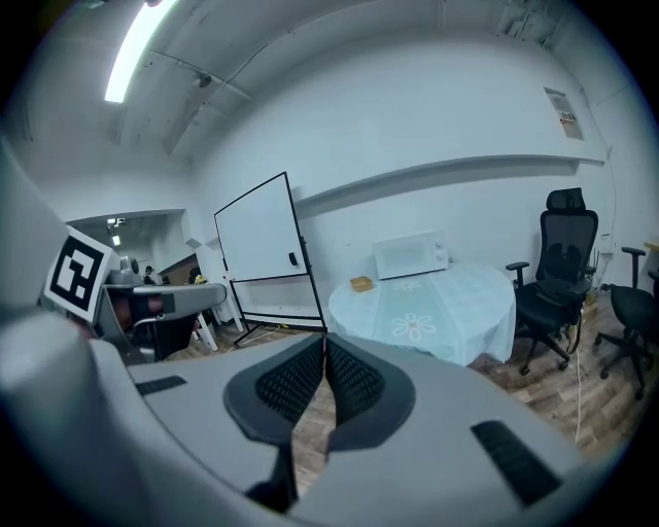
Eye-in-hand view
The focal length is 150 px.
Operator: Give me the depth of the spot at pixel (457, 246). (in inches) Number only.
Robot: 41.7
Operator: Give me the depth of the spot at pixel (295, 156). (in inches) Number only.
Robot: 49.5
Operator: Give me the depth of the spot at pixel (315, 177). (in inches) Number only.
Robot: 48.5
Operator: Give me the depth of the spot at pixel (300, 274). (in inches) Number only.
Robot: 52.3
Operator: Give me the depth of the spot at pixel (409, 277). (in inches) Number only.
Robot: 35.3
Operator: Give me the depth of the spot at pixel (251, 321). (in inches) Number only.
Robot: 90.2
